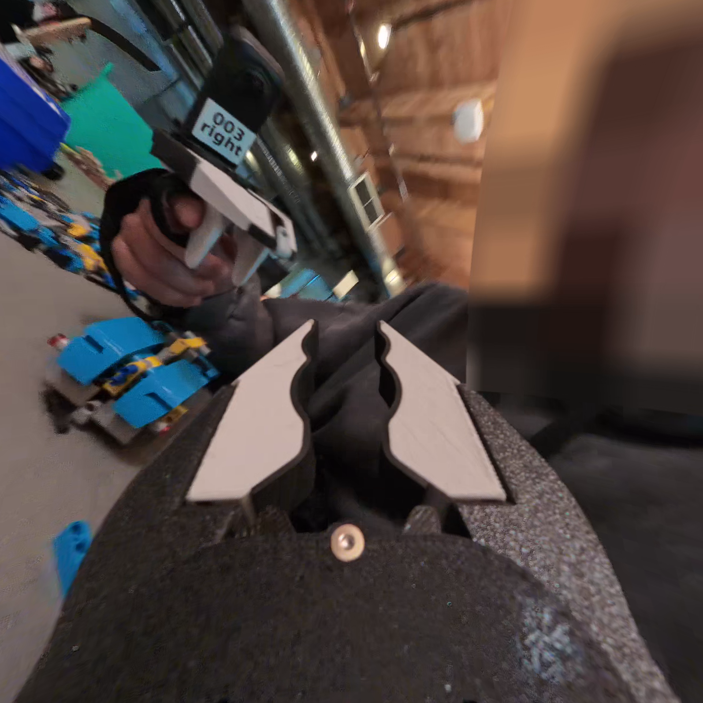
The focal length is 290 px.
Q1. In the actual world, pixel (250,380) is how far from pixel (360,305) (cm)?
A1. approx. 34.9cm

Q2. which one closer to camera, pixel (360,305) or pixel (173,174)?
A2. pixel (173,174)

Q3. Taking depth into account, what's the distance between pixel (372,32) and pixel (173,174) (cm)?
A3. approx. 420.5cm

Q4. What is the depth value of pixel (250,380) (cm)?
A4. approx. 9.5cm

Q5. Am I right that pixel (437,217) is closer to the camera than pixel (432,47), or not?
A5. no

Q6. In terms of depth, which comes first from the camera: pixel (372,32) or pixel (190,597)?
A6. pixel (190,597)

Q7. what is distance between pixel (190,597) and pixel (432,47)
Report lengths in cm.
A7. approx. 387.6cm

